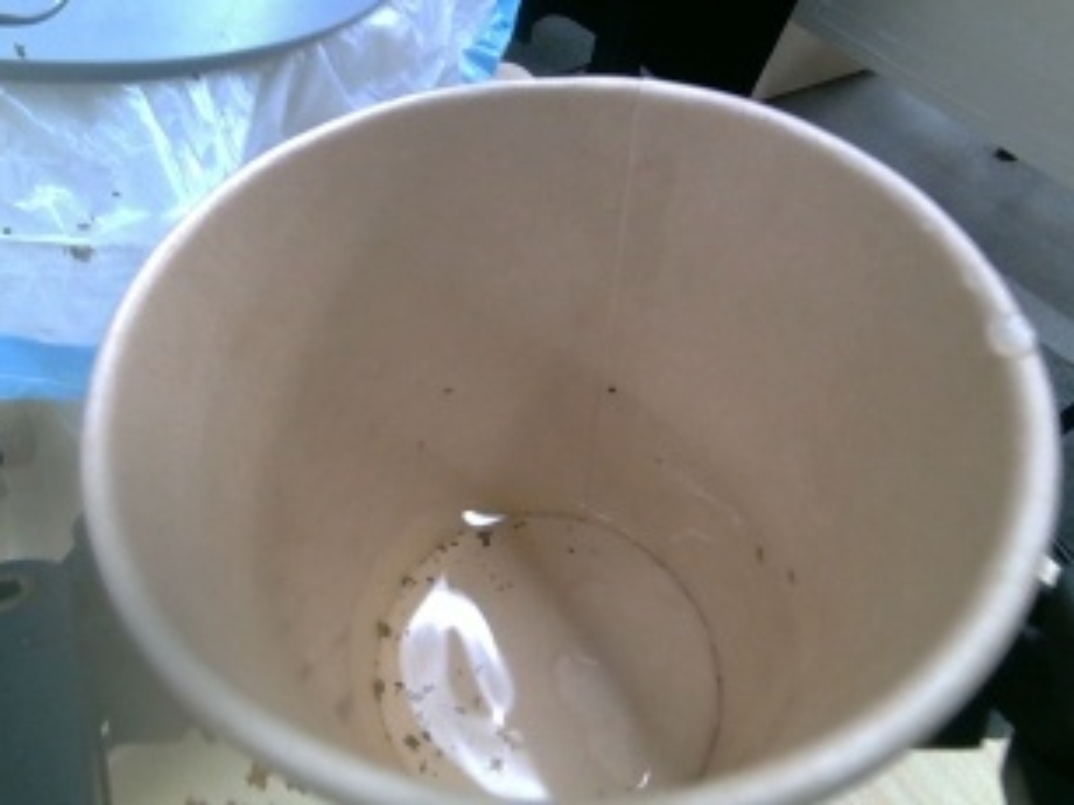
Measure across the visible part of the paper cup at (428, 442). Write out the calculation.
True span ≈ 8.7 cm
Edge pixels: (85, 442), (1054, 442)
Span in pixels = 1054 - 85 = 969 px
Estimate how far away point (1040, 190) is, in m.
1.648
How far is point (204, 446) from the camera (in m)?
0.091
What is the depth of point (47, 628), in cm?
6.1
